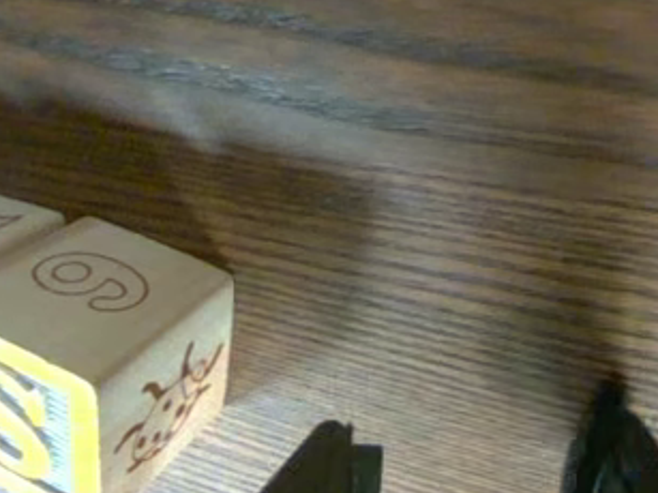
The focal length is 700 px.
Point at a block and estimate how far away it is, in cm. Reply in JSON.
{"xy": [76, 337], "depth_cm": 9.2}
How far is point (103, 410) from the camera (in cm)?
8.9
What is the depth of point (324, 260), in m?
0.106
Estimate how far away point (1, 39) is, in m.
0.111
